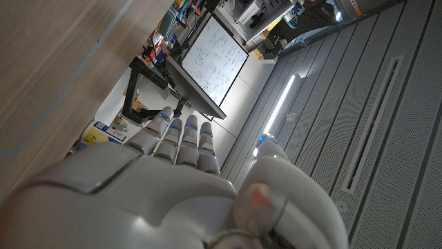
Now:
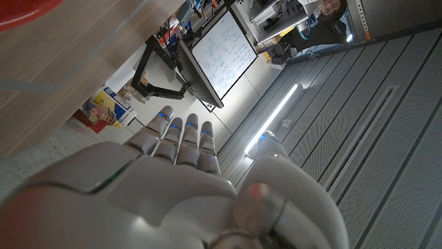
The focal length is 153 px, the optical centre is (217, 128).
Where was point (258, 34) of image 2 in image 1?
[245, 33]
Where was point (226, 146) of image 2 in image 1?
[233, 151]
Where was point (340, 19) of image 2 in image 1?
[326, 1]
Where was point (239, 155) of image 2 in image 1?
[248, 159]
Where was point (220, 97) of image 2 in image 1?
[218, 104]
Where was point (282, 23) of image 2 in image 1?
[268, 17]
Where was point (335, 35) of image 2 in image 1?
[323, 18]
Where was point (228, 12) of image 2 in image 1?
[211, 17]
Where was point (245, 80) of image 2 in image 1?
[240, 81]
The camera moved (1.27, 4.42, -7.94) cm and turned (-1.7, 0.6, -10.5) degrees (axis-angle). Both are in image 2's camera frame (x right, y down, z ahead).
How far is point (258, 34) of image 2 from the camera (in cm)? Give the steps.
Same point in image 1: (245, 33)
Lens distortion: small, but non-square pixels can throw off triangulation
Depth by eye ~ 244.1 cm
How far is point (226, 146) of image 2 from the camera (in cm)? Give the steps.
Same point in image 1: (233, 151)
Lens distortion: small
Without the rotation = (233, 151) rotated by (1.7, -0.6, 10.5) degrees = (227, 149)
Parallax in y = 149 - 146 = 3 px, too small to triangulate
Depth by eye ~ 272.9 cm
